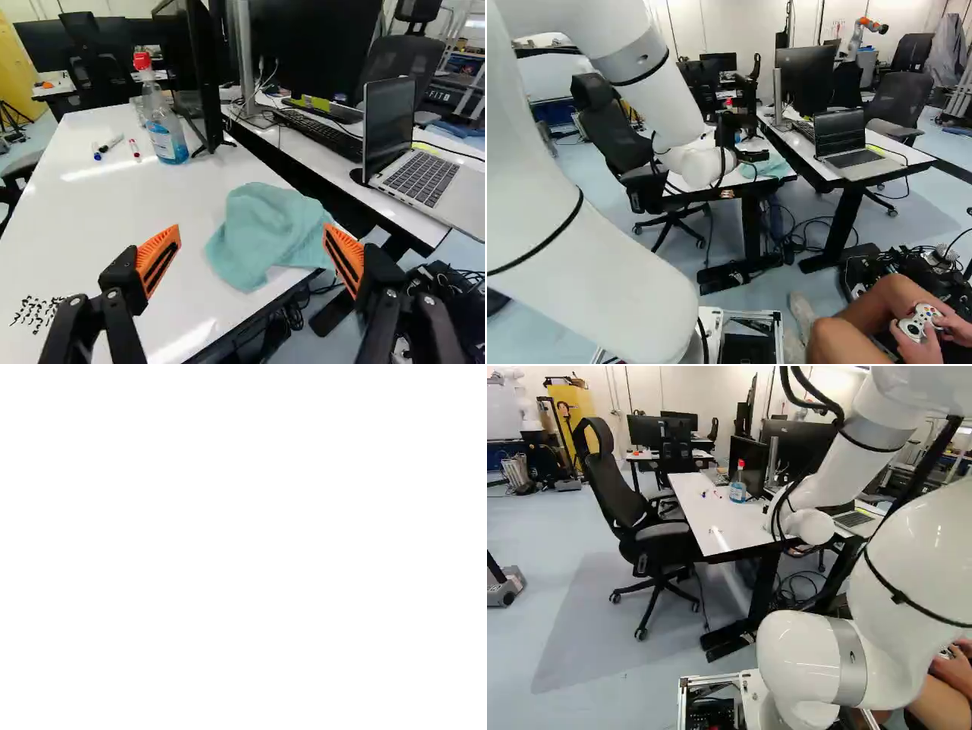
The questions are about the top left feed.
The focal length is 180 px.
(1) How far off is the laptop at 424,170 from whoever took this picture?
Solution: 47.2 centimetres
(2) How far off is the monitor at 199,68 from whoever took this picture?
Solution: 38.1 centimetres
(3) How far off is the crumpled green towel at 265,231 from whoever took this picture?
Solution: 31.7 centimetres
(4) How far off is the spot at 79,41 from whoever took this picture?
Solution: 100.1 centimetres
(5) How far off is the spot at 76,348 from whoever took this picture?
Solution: 8.3 centimetres
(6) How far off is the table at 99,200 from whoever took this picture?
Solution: 41.4 centimetres
